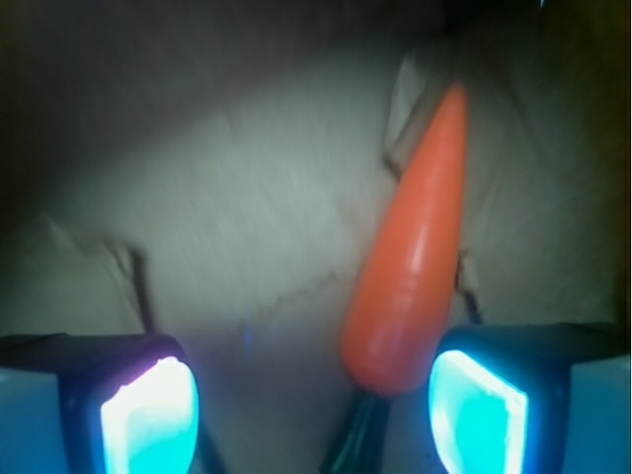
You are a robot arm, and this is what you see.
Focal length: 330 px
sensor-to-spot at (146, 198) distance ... 107 millimetres.
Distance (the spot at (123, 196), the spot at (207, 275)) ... 39 millimetres.
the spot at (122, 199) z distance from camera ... 107 millimetres.
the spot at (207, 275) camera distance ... 105 millimetres.
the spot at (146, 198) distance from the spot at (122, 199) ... 8 millimetres.
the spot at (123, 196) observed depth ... 107 millimetres.
